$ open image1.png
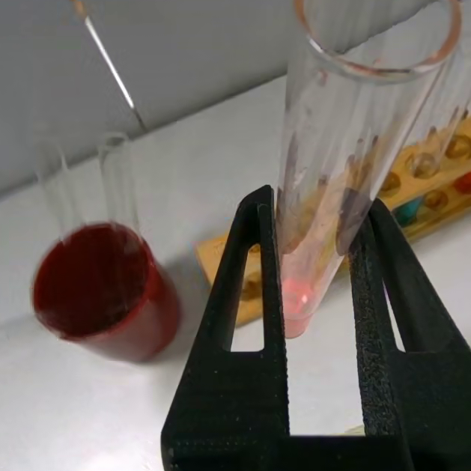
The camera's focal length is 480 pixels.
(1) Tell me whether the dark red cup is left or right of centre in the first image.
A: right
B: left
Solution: B
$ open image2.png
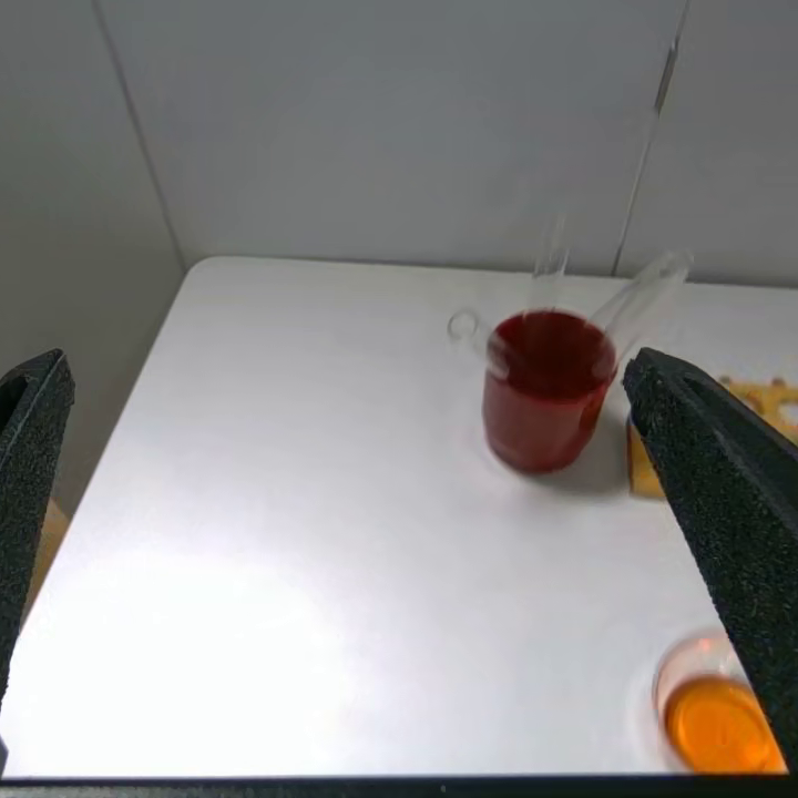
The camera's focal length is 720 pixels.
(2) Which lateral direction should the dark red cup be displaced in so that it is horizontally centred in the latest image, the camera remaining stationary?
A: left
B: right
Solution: A
